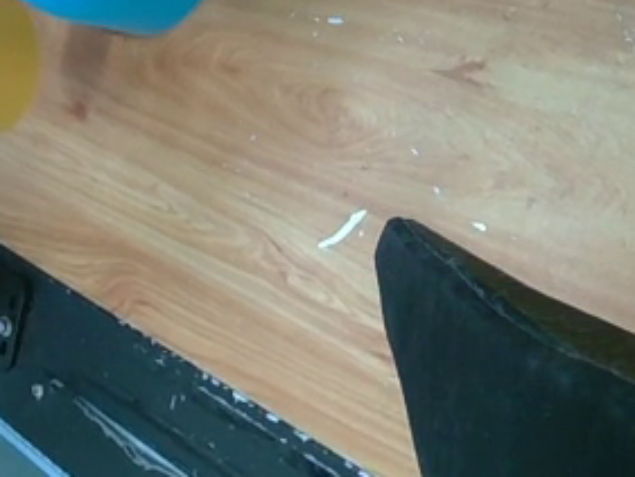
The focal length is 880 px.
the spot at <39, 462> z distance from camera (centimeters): 60.1
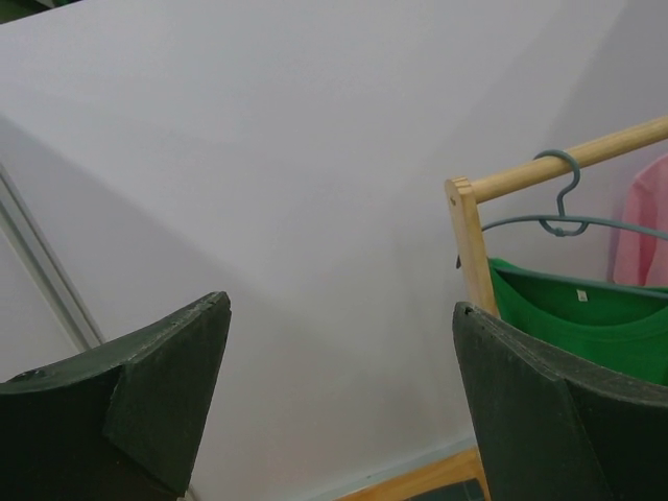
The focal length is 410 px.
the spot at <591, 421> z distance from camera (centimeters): 6.6
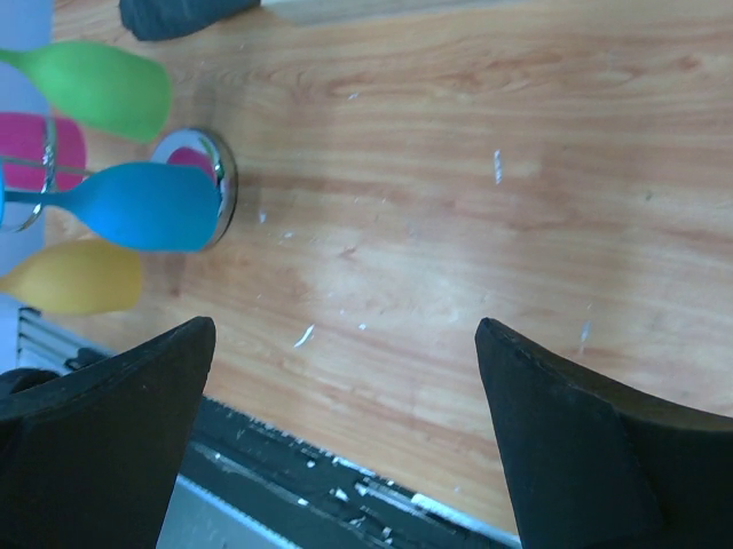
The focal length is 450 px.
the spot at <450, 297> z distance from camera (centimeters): 38.0
